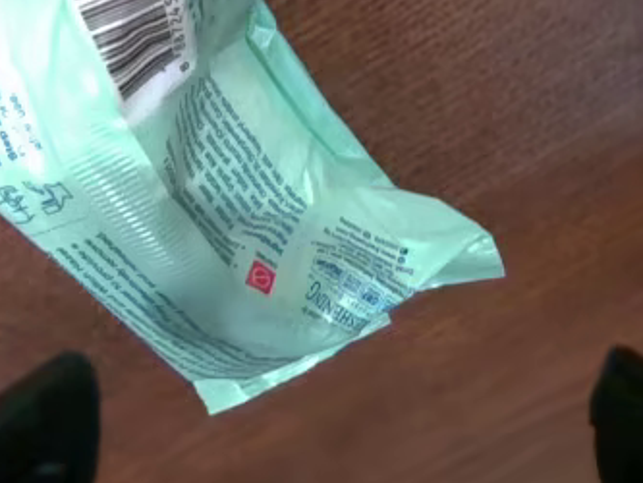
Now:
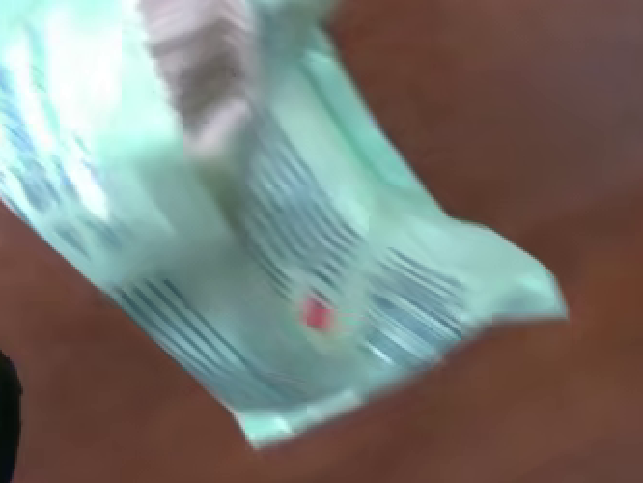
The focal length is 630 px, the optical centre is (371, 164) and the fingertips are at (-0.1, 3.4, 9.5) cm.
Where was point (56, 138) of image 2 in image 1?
out of view
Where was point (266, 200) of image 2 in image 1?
[210, 167]
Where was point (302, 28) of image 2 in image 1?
out of view
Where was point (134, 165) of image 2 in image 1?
[69, 126]
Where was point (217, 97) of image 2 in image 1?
[150, 61]
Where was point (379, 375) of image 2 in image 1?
[328, 340]
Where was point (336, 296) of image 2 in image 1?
[283, 262]
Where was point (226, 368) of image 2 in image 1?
[179, 334]
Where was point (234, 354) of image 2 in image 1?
[184, 319]
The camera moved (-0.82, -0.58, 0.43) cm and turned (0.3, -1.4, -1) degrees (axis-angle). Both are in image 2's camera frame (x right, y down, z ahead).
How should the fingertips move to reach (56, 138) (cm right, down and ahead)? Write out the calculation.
In image 1: out of view, so can't triangulate
Depth by eye ≈ 8.7 cm
Right of the camera = (x − centre x) × depth / focal length = (56 − 371) × 8.7 / 630 = -4.3 cm
Down from the camera = (y − centre y) × depth / focal length = (138 − 164) × 8.7 / 630 = -0.4 cm
Offset = (right, down, depth) − fingertips = (-4.3, -0.4, 8.7) − (-0.1, 3.4, 9.5) = (-4.2, -3.8, -0.8) cm
Is that point where the fingertips would close? no
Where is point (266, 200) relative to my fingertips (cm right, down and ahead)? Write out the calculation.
In image 1: (210, 167)
Lens distortion: small
With the camera's turn undone = (210, 167) rotated by (-0.3, 1.4, 1) degrees = (226, 168)
Disparity in x = 226 − 266 = -40 px
Pixels from centre = 226 − 371 = -145 px
Depth = (focal length × move right − pixels from centre × move ahead) / disparity = (630 × (-0.82) − (-145) × 0.43) / (-40) = (-516.6 − (-62.35)) / (-40) = -454.25 / (-40) = 11.4 cm
Right of the camera = (x − centre x) × depth / focal length = (266 − 371) × 11.4 / 630 = -1.9 cm
Down from the camera = (y − centre y) × depth / focal length = (200 − 164) × 11.4 / 630 = 0.7 cm
Offset = (right, down, depth) − fingertips = (-1.9, 0.7, 11.4) − (-0.1, 3.4, 9.5) = (-1.8, -2.7, 1.9) cm
Is that point where the fingertips would close? no
